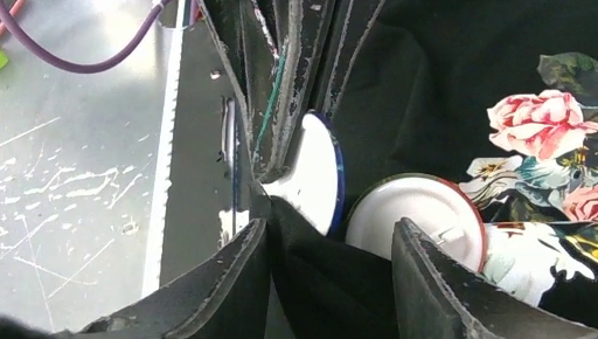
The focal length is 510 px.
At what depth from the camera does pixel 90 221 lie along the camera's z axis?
1.258 feet

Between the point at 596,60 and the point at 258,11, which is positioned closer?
the point at 258,11

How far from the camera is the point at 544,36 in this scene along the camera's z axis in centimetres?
28.5

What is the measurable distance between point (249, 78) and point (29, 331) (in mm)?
130

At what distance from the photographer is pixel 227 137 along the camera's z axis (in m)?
0.36

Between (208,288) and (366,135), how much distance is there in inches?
8.97

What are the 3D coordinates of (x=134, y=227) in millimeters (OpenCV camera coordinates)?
(-112, 40, 358)

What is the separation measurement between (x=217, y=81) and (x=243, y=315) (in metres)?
0.32

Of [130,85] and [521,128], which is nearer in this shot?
[521,128]

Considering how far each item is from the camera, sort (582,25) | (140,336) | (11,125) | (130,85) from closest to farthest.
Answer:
(140,336) < (582,25) < (130,85) < (11,125)

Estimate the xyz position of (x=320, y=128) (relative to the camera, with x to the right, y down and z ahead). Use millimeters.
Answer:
(6, -11, 137)

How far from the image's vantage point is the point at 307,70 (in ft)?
0.46

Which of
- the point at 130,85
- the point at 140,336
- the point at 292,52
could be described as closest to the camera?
the point at 140,336

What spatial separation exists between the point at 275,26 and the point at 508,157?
16.4 cm

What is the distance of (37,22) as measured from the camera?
0.61 m

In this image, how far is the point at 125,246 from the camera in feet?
1.16

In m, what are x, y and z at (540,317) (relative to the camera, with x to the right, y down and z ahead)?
(0.037, 0.023, 0.074)

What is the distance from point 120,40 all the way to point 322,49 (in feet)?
1.36

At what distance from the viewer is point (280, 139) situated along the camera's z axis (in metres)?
0.14

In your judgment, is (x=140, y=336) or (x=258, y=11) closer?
(x=140, y=336)

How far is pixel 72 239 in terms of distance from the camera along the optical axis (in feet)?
1.25

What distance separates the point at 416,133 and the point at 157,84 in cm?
24.4

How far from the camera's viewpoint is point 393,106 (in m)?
0.31
